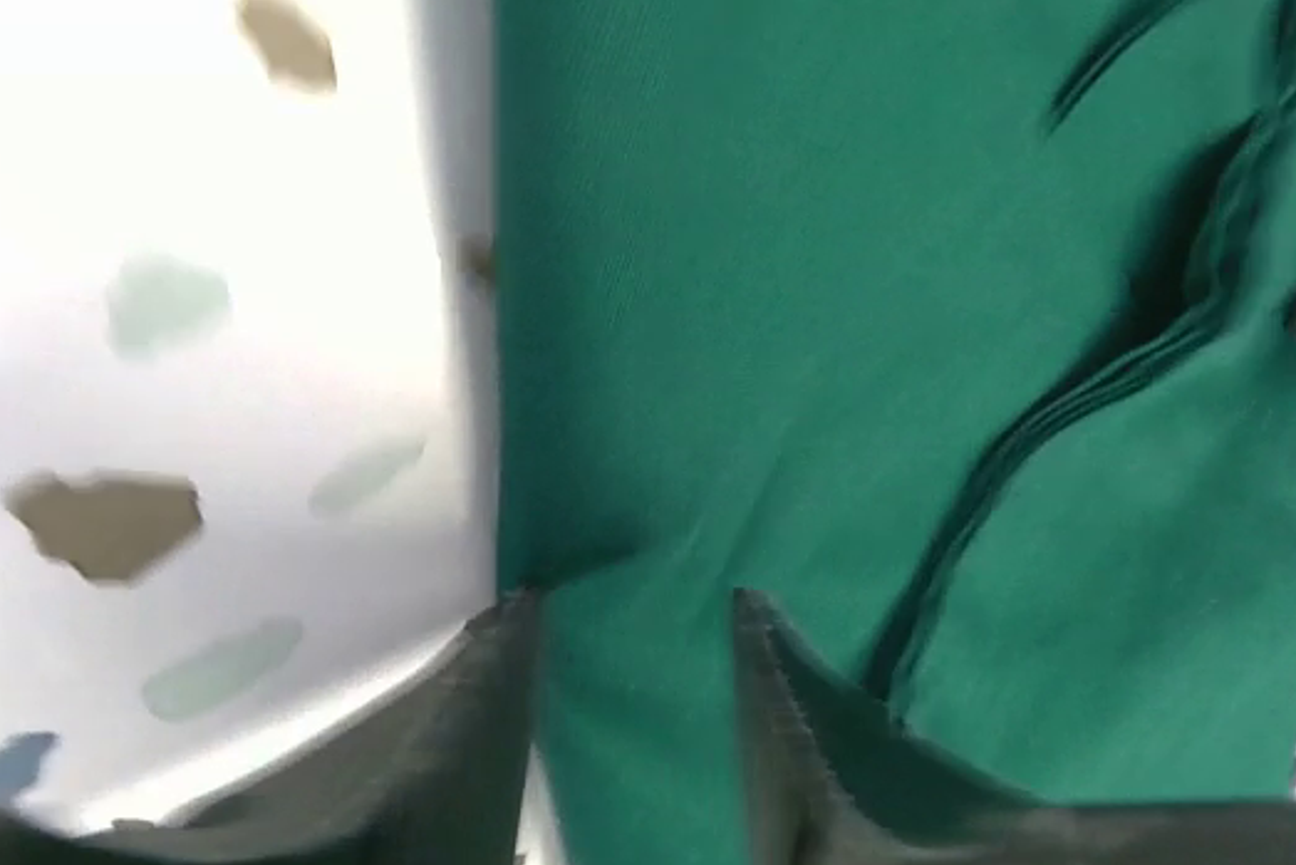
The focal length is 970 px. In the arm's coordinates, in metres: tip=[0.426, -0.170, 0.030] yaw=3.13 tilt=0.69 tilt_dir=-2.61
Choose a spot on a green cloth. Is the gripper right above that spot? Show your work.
Green cloth: at (913, 147)
Going straight down, the gripper lands at: (603, 567)
Error right in the picture ≈ 0.061 m
Error up in the picture ≈ 0.059 m
Picture right, in the arm's axes = (cos(yaw), sin(yaw)) = (cos(3.13), sin(3.13)) = (-1.000, 0.012)
Picture up, in the arm's axes = (-sin(yaw), cos(yaw)) = (-0.012, -1.000)
Move = error right × picture right + error up × picture up = 0.061 × (-1.000, 0.012) + 0.059 × (-0.012, -1.000) = (-0.062, -0.058) m
New position = tip + move = (0.426, -0.170) + (-0.062, -0.058) = (0.364, -0.228) m
Length of the move = √((-0.062)² + (-0.058)²) = 0.085 m
Lined up (within 0.02 m)? 0.085 ≥ 0.02, so no
